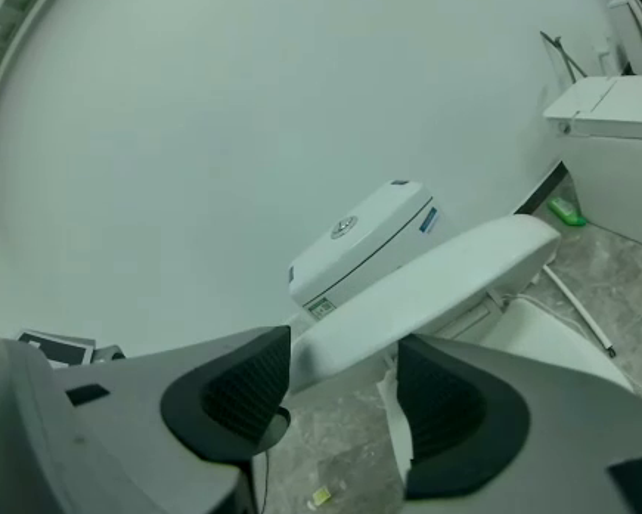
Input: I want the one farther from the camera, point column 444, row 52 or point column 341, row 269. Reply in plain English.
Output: Of point column 444, row 52 and point column 341, row 269, the more distant from the viewpoint is point column 444, row 52.
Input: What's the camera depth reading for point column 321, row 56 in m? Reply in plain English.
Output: The distance between the lens and point column 321, row 56 is 0.549 meters.
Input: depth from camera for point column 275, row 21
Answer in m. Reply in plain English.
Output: In camera coordinates, point column 275, row 21 has a depth of 0.487 meters.
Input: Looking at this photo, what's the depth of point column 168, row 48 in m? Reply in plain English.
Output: Point column 168, row 48 sits 0.489 meters from the camera.
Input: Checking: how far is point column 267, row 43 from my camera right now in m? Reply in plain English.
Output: The estimated depth of point column 267, row 43 from the camera is 0.520 meters.
